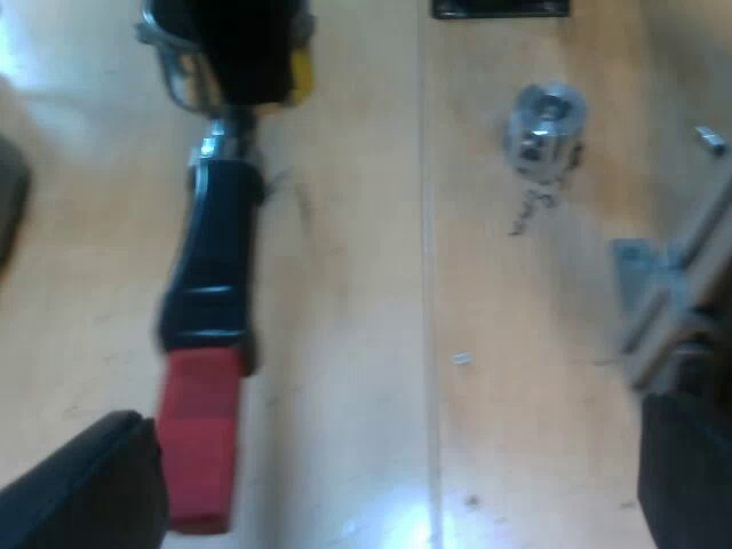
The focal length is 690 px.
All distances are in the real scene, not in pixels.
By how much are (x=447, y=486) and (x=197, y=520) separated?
0.18 meters

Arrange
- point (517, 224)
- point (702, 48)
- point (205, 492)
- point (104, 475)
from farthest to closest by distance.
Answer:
point (702, 48) > point (517, 224) > point (205, 492) > point (104, 475)

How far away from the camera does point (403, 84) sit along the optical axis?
44.5 cm

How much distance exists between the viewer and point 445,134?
0.42 meters

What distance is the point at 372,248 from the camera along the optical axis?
389mm

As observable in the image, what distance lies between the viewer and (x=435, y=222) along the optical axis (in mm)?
394

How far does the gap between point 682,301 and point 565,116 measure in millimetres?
136

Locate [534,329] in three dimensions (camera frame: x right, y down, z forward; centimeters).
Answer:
(8.3, 2.0, 36.0)

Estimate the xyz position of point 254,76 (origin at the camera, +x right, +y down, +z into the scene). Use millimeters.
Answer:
(-40, -71, 230)

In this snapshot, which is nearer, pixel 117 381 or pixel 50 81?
pixel 117 381

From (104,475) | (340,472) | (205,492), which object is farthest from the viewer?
(340,472)

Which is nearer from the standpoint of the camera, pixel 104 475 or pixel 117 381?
pixel 104 475

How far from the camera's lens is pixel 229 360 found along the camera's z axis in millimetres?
186

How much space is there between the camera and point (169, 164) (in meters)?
0.42

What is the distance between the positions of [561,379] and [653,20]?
0.27m

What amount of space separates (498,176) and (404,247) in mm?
73

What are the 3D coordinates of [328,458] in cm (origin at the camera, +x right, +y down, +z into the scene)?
(-2.2, 8.0, 33.5)

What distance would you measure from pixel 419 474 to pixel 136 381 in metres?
0.15

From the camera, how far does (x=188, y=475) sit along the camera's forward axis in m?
0.17

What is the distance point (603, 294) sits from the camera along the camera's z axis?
0.37m

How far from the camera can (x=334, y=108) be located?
43.9 centimetres

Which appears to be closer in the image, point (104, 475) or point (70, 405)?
point (104, 475)

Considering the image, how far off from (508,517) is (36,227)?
1.003 feet
